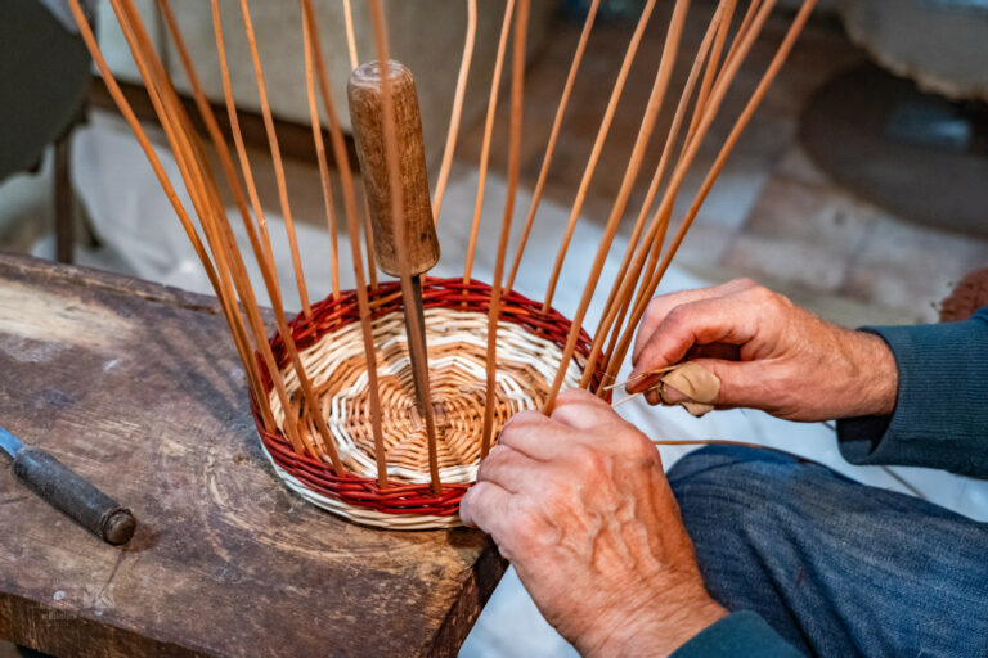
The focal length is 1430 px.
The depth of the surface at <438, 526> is 0.758 m.
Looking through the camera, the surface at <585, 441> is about 0.713 m away.
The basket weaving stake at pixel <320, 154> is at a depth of 0.792 m.
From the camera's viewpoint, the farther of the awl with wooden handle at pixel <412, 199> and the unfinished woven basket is the unfinished woven basket.
